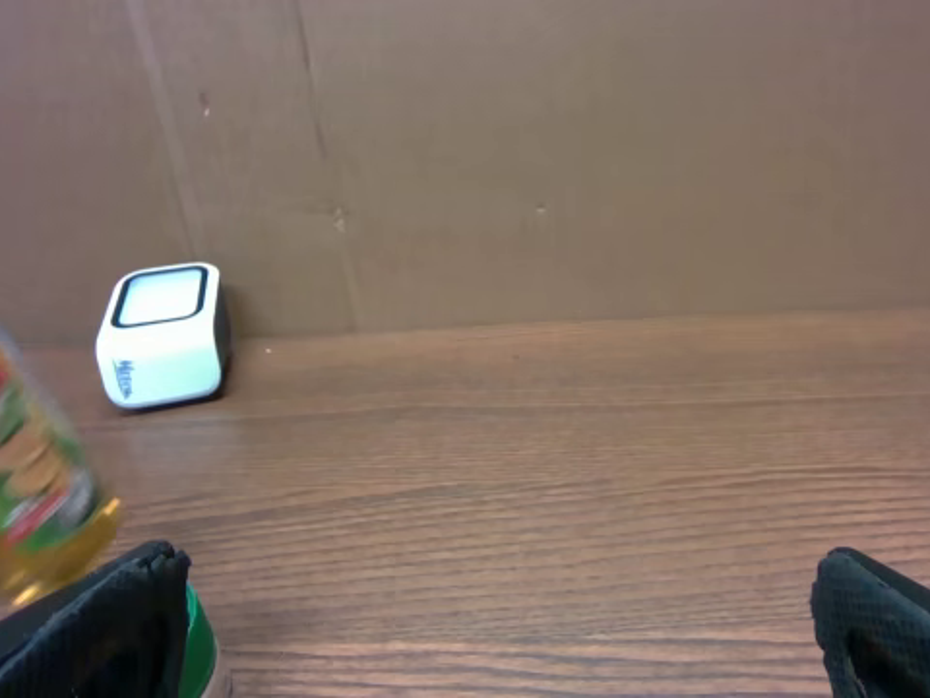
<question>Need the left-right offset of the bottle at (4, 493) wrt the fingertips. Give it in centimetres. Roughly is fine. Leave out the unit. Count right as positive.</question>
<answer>-20</answer>
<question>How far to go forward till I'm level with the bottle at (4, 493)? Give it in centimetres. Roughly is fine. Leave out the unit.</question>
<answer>12</answer>
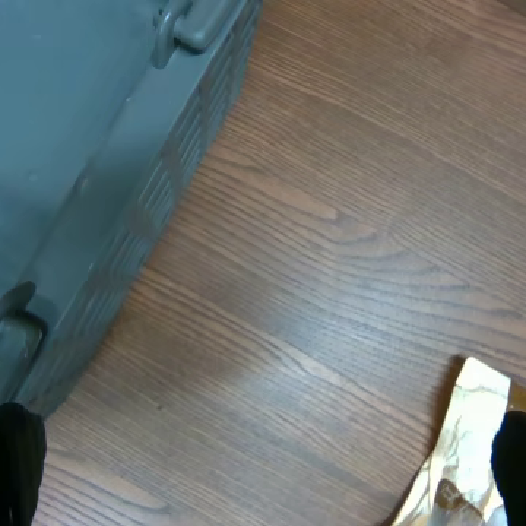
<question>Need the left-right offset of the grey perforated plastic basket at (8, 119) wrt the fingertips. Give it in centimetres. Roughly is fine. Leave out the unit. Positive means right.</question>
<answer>-21</answer>
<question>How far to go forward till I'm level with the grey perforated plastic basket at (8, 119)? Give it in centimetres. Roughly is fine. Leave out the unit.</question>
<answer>33</answer>
